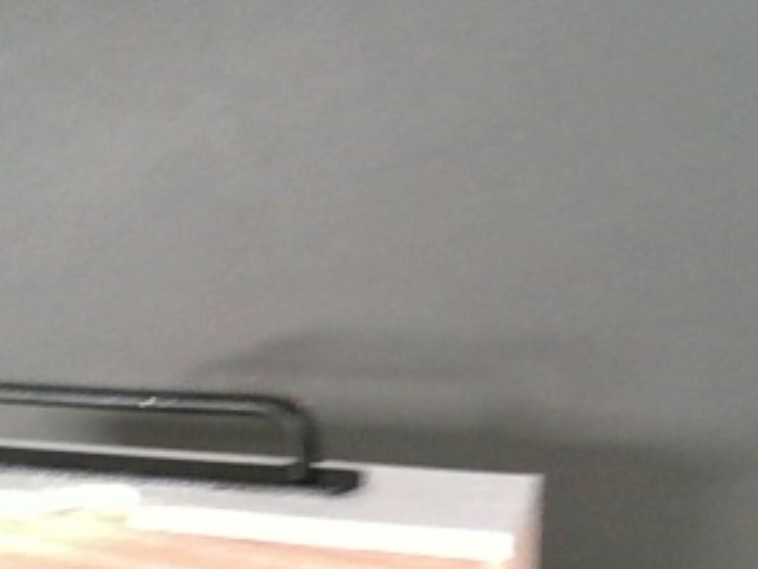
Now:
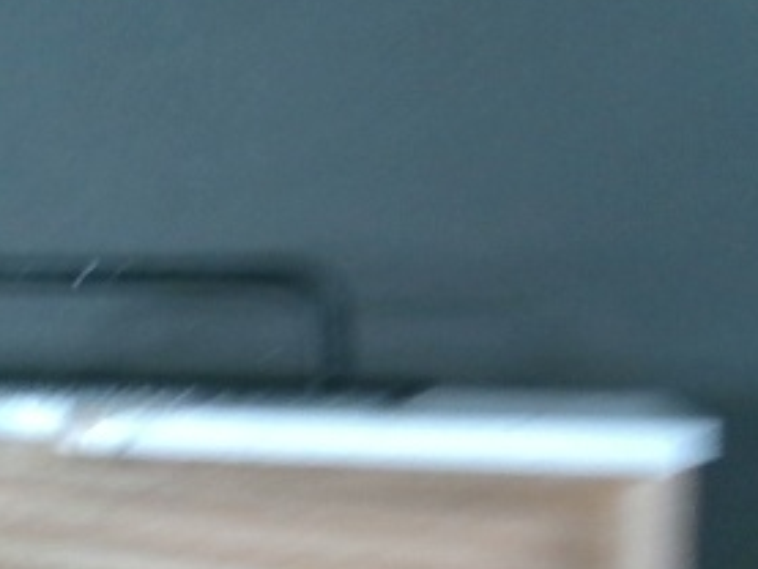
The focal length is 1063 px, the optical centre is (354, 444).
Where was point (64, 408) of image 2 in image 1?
[135, 494]
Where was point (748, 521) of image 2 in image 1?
[666, 537]
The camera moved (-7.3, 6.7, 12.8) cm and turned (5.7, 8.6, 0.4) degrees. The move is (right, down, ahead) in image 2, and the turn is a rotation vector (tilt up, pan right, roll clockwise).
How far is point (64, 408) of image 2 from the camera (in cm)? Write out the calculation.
Same point in image 1: (135, 494)
Lens distortion: small
With the camera's turn undone = (135, 494) rotated by (-5.7, -8.6, -0.4) degrees = (-41, 608)
Parallax in y = 608 - 408 = 200 px
Pixels from centre = 608 - 444 = 164 px
Depth = (focal length * move down - pixels from centre * move ahead) / parallax = (1063 * 6.7 - 164 * 12.8) / 200 = (7122.1 - 2099.2) / 200 = 5022.9 / 200 = 25.1 cm
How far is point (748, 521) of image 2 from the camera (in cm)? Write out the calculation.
Same point in image 1: (666, 537)
Lens distortion: small
With the camera's turn undone = (666, 537) rotated by (-5.7, -8.6, -0.4) degrees = (503, 639)
Parallax in x = 503 - 748 = -245 px
Pixels from centre = 503 - 354 = 149 px
Depth = (focal length * move right - pixels from centre * move ahead) / parallax = (1063 * (-7.3) - 149 * 12.8) / (-245) = (-7759.9 - 1907.2) / (-245) = -9667.1 / (-245) = 39.5 cm
